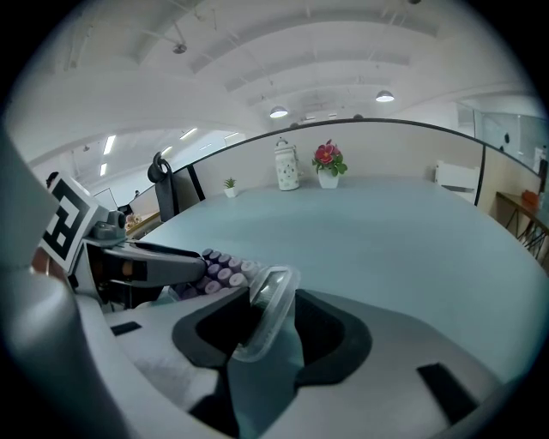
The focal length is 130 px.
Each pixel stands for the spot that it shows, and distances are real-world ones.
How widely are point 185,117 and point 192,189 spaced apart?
9.534 feet

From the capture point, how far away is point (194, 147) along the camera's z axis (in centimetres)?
457.2

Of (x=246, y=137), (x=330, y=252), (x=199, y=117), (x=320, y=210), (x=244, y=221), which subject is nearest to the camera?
(x=330, y=252)

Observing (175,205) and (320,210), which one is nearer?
(320,210)

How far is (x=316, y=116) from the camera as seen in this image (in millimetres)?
4369

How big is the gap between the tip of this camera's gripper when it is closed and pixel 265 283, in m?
0.002

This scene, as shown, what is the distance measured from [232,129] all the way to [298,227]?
15.614 ft

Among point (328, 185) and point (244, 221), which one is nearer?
point (244, 221)

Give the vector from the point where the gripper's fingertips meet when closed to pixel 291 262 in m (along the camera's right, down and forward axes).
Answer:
(0.031, 0.000, 0.067)

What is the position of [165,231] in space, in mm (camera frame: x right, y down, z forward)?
(-402, 29, 402)

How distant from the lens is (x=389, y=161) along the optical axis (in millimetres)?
412

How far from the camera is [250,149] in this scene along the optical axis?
22.57 inches

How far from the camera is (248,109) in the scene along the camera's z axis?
3.782 metres

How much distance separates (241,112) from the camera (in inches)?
140.43

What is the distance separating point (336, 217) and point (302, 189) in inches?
9.27

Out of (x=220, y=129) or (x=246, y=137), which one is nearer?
(x=220, y=129)

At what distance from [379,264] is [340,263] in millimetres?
51

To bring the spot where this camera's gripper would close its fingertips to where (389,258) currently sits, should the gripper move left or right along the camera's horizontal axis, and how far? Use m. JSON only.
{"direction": "right", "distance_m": 0.160}

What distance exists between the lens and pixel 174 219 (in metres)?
0.514

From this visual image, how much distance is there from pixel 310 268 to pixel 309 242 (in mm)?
57

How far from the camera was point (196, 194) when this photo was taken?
79.1cm

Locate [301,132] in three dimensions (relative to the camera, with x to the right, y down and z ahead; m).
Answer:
(0.117, -0.387, 0.474)

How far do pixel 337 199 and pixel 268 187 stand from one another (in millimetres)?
350

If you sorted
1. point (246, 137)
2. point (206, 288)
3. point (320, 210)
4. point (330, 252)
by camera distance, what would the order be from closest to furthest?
point (206, 288) < point (330, 252) < point (320, 210) < point (246, 137)

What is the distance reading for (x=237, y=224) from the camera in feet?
1.052

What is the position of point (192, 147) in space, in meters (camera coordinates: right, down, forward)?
(-3.486, -3.322, 4.560)
